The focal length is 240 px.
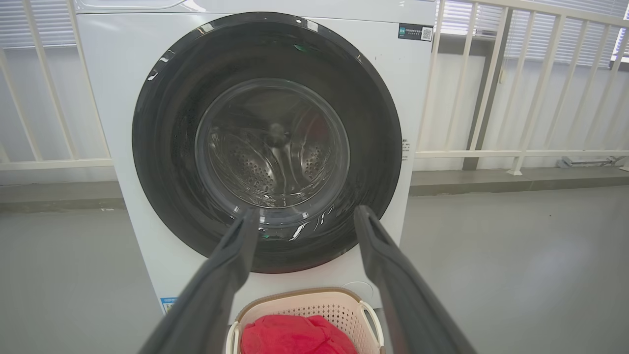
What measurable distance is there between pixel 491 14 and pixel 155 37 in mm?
1627

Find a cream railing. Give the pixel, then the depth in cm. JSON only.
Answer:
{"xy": [491, 98], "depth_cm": 140.0}

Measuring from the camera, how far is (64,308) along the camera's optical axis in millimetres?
606

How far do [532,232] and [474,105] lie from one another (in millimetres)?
770

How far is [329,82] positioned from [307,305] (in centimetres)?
51.0

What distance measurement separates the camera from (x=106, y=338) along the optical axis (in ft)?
1.80

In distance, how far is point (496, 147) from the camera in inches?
59.13

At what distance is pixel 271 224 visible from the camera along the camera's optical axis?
0.54 metres

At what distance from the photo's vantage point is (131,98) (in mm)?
398

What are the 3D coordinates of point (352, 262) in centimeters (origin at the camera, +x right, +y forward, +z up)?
(8.9, 58.7, -18.2)

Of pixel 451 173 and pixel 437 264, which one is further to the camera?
pixel 451 173

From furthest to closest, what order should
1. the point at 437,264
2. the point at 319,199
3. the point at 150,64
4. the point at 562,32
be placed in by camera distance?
the point at 562,32 > the point at 437,264 > the point at 319,199 > the point at 150,64

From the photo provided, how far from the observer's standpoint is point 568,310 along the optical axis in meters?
0.72

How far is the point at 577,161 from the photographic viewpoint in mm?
1581

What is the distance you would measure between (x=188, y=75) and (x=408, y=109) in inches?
15.38

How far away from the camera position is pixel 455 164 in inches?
62.95

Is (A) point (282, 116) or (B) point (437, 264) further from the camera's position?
(B) point (437, 264)

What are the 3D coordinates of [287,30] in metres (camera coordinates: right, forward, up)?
(-0.044, 0.367, 0.248)
